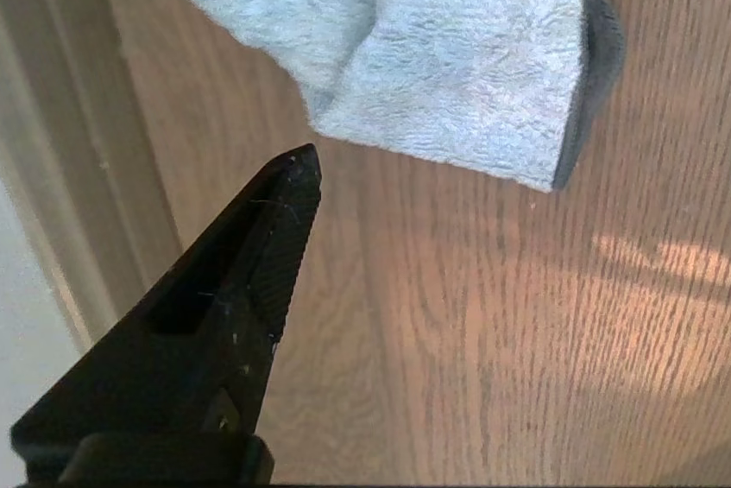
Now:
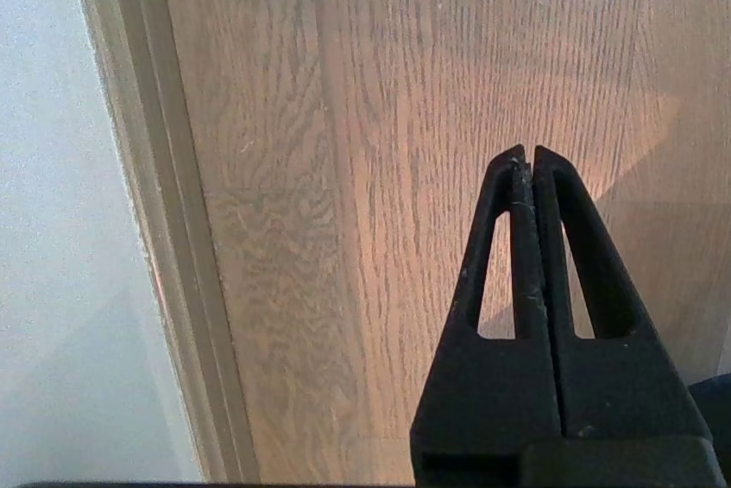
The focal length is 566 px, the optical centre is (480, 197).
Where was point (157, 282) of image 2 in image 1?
out of view
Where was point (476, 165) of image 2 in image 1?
[569, 386]
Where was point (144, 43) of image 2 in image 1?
[127, 254]
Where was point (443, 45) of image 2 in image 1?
[533, 251]
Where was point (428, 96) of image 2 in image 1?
[509, 307]
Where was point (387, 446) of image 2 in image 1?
out of view
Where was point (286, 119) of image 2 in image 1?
[319, 318]
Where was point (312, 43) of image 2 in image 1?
[353, 238]
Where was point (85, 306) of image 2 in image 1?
out of view
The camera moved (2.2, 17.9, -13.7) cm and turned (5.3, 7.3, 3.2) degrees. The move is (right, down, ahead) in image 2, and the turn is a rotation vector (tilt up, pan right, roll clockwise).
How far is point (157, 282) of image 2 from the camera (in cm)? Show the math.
In image 1: out of view, so can't triangulate
Estimated depth ≈ 44.8 cm
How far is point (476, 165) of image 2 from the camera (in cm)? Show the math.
In image 1: (569, 386)
Lens distortion: small
Corrected for the turn = (569, 386) rotated by (-5.3, -7.3, -3.2) degrees = (510, 440)
Shift in y = 440 - 165 = 275 px
Pixels from centre = 440 - 197 = 243 px
Depth = (focal length * move down - pixels from centre * move ahead) / shift = (566 * 17.9 - 243 * (-13.7)) / 275 = (10131.4 - (-3329.1)) / 275 = 13460.5 / 275 = 48.9 cm
